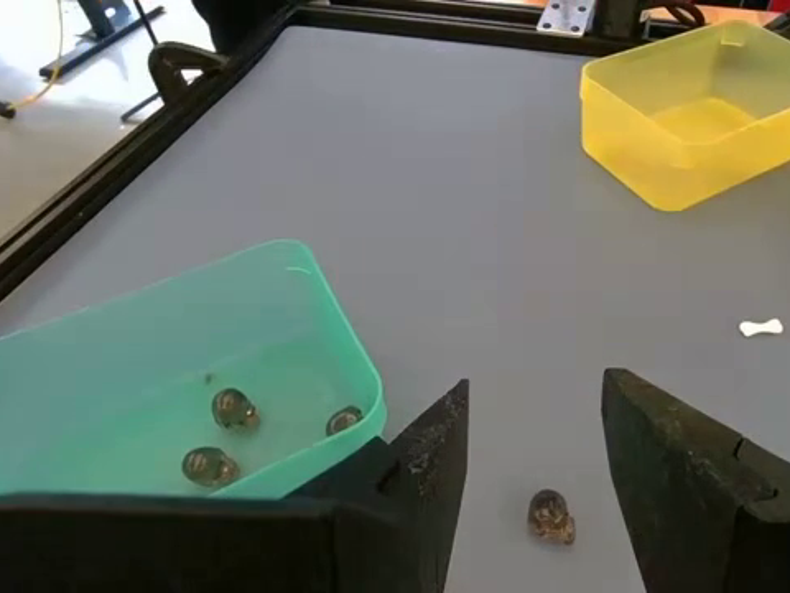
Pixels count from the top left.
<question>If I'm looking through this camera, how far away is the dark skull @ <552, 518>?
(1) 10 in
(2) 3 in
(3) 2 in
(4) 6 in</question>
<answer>(1) 10 in</answer>
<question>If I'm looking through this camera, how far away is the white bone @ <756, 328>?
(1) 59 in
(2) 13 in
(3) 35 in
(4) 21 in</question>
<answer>(2) 13 in</answer>
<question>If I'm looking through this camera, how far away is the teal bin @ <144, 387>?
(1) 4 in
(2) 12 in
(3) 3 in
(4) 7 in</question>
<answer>(2) 12 in</answer>
